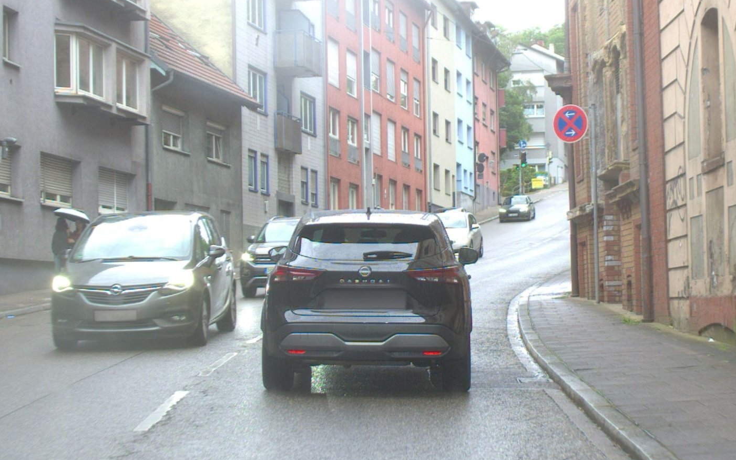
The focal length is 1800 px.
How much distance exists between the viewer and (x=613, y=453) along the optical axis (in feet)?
39.4

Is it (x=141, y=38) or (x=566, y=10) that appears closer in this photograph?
(x=566, y=10)

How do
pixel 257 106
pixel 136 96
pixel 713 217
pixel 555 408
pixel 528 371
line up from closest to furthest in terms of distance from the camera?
pixel 555 408
pixel 528 371
pixel 713 217
pixel 136 96
pixel 257 106

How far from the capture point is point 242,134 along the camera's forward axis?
55790 mm

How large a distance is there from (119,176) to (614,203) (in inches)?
779

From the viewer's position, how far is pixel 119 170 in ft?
148

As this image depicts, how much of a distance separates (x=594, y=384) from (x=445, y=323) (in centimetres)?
157

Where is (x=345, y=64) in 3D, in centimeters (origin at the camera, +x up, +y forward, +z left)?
(636, 6957, 87)

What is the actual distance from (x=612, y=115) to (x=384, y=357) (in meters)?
14.6

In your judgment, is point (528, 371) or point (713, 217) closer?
point (528, 371)

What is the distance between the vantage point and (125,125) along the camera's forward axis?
4487 cm

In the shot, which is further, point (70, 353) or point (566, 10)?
point (566, 10)

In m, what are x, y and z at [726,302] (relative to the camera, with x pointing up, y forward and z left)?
(-0.77, 19.51, -3.88)

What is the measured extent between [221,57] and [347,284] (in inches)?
1688

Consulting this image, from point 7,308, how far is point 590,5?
11574 mm

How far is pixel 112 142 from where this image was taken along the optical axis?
43978 mm

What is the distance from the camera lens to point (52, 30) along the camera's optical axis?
1569 inches

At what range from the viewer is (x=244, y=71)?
187 feet

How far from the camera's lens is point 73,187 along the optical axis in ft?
137

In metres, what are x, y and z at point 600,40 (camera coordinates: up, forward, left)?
(3.08, 29.52, -3.80)

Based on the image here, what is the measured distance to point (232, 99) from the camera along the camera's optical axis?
54412mm

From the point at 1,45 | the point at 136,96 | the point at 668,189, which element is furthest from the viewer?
the point at 136,96

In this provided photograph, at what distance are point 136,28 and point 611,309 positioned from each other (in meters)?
22.8
